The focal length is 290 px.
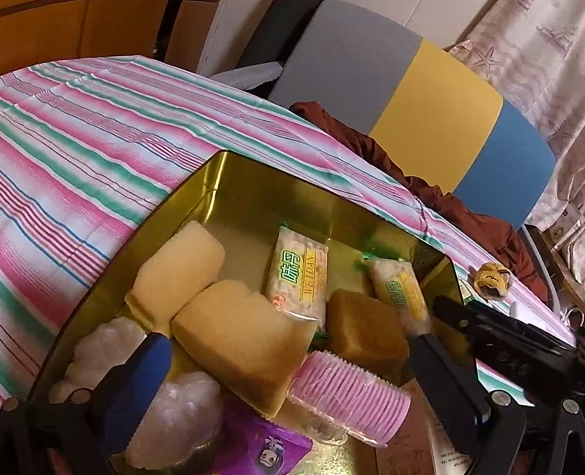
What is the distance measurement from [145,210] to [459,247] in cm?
48.1

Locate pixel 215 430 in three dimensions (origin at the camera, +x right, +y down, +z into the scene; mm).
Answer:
(-40, 100, 123)

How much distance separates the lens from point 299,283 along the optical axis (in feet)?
0.745

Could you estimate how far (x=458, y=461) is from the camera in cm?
11.8

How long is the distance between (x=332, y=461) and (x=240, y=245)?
194 mm

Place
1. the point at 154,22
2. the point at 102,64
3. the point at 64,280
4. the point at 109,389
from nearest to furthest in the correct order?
the point at 109,389, the point at 64,280, the point at 102,64, the point at 154,22

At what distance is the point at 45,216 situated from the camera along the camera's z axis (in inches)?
7.45

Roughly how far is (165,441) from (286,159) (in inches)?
14.52

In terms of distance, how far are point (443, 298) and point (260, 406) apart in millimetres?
152

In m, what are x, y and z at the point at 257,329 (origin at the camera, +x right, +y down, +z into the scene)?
(-0.019, 0.050, 0.153)

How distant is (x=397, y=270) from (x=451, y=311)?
10.2cm

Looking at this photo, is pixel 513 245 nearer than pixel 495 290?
No

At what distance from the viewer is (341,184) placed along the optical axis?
0.394 metres

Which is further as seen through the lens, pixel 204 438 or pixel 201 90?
pixel 201 90

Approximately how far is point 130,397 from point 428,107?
3.466 ft

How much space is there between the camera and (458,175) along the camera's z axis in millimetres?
916

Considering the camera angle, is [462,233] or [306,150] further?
[462,233]

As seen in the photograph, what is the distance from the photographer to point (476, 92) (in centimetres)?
78.7

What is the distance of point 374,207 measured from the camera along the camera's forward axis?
15.76 inches

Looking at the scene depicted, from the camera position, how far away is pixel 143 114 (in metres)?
0.358

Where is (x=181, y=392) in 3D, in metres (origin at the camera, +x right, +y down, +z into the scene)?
(-0.058, 0.080, 0.126)

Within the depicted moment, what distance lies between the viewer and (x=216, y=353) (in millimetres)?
139

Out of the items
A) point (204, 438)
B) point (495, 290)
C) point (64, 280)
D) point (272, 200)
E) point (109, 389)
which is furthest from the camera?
point (495, 290)
